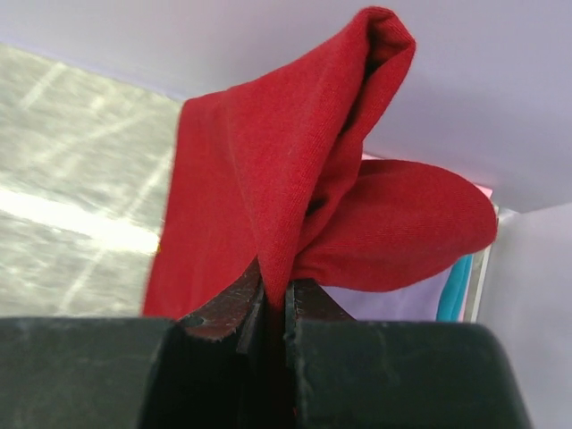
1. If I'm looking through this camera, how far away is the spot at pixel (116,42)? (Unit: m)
0.288 m
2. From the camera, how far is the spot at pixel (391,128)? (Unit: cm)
29.6 cm
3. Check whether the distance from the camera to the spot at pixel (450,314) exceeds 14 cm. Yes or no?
yes
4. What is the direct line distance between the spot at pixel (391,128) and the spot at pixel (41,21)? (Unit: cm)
30.8 cm
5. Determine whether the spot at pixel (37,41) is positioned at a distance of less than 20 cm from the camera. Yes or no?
no
